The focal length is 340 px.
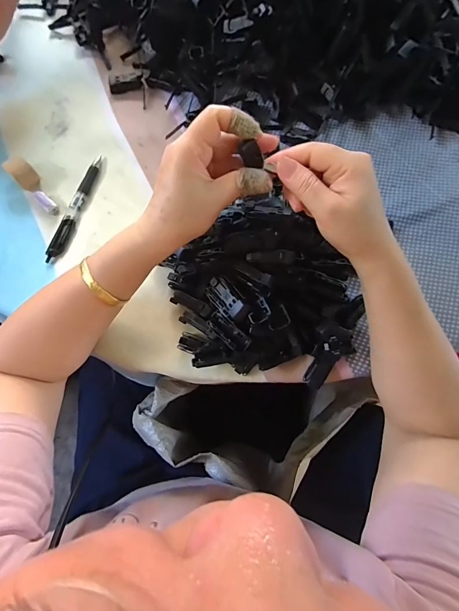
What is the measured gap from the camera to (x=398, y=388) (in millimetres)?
323

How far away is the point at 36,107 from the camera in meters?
0.453

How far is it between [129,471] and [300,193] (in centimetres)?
46.7

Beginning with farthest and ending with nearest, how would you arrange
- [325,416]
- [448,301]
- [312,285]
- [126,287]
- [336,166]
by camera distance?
[325,416] → [448,301] → [312,285] → [126,287] → [336,166]

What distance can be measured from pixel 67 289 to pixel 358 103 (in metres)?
0.403

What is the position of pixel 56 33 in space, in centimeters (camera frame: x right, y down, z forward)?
(-25.5, -40.1, 49.5)

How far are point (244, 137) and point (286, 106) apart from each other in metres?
0.238

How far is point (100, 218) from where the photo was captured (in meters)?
0.401

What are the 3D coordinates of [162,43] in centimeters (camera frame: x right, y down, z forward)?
(-9.0, -35.5, 45.3)

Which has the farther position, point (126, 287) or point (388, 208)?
point (388, 208)

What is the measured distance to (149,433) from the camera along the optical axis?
0.505m

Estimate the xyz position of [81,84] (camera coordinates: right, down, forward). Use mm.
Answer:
(-206, -307, 467)

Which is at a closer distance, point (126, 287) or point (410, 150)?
point (126, 287)

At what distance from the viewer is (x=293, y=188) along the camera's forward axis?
0.258m

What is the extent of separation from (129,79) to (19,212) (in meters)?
0.229

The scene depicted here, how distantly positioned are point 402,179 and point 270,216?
21.9cm

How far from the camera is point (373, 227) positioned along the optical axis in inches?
10.07

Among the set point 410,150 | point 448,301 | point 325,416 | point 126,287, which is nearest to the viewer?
point 126,287

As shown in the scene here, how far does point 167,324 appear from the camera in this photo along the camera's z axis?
364 millimetres

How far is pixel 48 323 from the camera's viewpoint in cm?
29.5

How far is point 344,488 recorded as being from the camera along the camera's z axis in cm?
46.2

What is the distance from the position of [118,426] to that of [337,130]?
0.535 m

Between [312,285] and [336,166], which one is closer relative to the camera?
[336,166]
